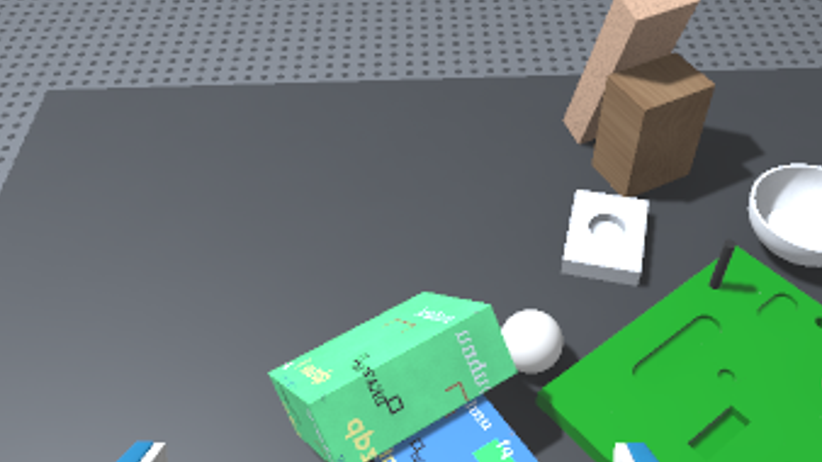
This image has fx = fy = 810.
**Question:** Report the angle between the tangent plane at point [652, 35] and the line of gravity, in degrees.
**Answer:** 16

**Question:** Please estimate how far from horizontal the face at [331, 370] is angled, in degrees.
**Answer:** 41

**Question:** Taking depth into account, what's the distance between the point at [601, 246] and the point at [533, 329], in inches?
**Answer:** 5

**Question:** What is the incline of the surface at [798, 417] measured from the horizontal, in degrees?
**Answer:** 0

